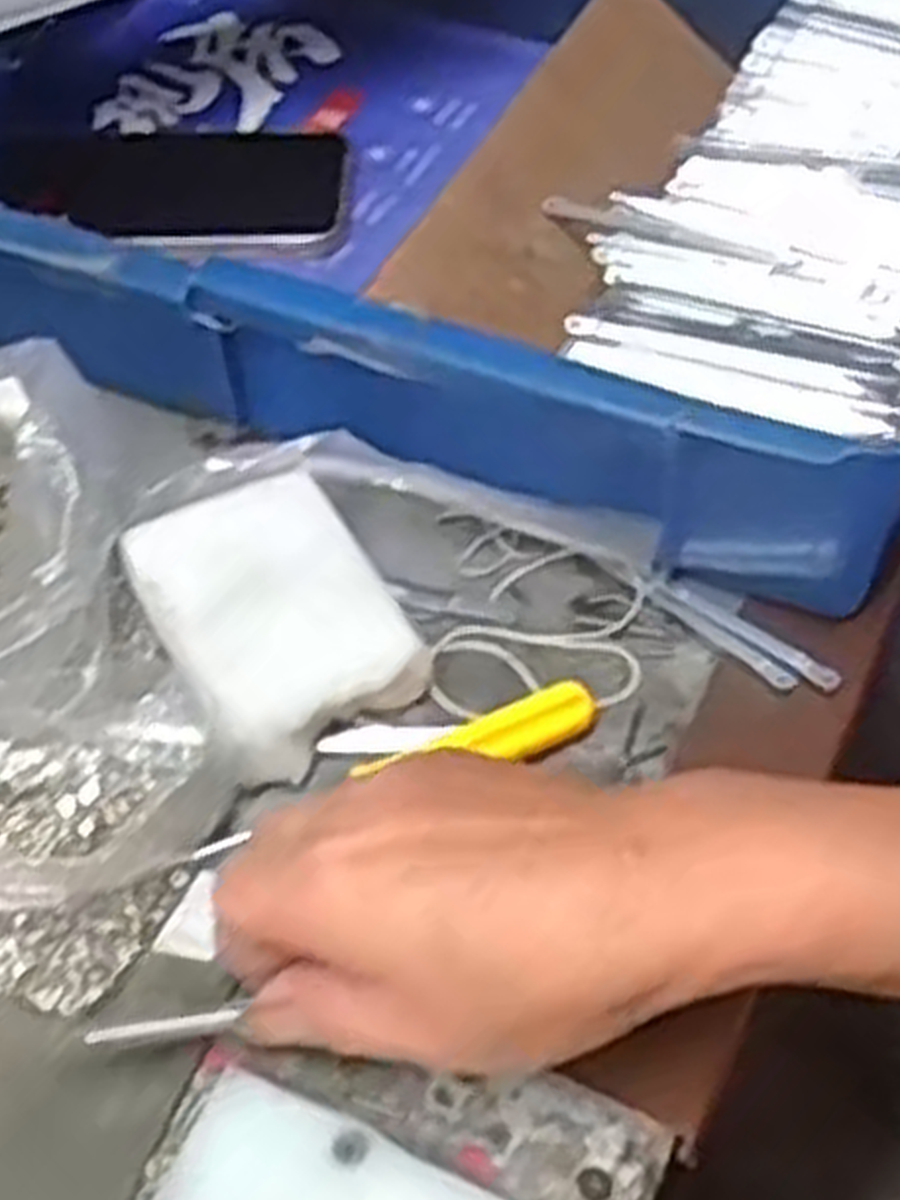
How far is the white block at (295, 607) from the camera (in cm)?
43.2
